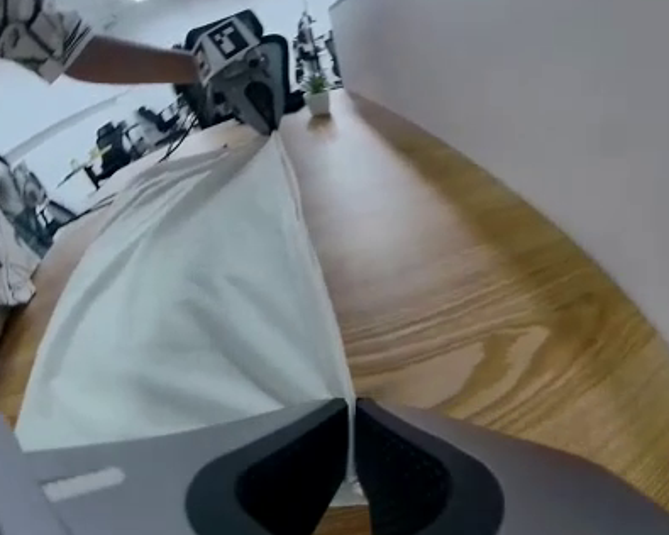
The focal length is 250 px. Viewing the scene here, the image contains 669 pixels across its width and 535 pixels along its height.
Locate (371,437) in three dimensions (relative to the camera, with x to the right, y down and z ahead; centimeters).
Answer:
(1.3, 6.3, 8.3)

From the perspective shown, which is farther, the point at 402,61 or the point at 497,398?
the point at 402,61

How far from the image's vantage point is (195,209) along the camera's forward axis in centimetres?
26.8

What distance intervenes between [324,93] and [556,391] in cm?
56.8

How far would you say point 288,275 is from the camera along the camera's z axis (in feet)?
0.56

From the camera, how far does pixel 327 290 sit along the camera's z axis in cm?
16.9

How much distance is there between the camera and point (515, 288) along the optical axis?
0.450 ft

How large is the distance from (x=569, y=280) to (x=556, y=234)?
48 mm

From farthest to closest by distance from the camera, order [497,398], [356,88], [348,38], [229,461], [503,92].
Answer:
[356,88] → [348,38] → [503,92] → [497,398] → [229,461]

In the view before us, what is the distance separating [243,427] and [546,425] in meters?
0.13

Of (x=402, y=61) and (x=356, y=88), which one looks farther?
(x=356, y=88)

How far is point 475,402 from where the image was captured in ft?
0.33

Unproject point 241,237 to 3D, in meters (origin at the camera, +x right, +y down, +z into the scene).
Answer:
(-0.078, -0.025, 0.210)

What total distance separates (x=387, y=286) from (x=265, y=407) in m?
0.10

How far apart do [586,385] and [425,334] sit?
0.09 meters

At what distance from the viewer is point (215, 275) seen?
0.18 metres

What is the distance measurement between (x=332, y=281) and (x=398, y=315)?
0.05 meters

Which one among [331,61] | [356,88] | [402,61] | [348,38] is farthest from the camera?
[331,61]

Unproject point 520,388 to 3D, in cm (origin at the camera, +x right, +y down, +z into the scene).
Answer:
(9.0, 5.9, 9.9)

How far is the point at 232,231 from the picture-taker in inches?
8.67

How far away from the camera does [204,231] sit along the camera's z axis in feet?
0.76

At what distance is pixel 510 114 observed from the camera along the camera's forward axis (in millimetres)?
174
